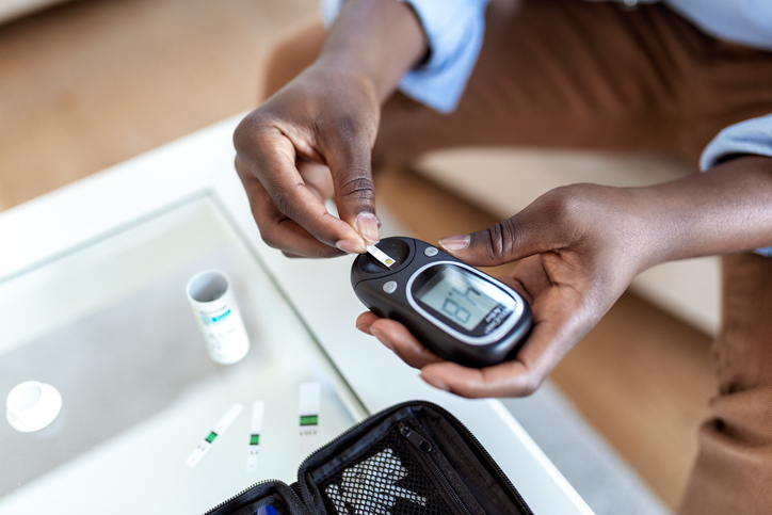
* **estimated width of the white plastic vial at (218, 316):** 0.023 metres
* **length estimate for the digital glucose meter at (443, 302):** 0.085 metres
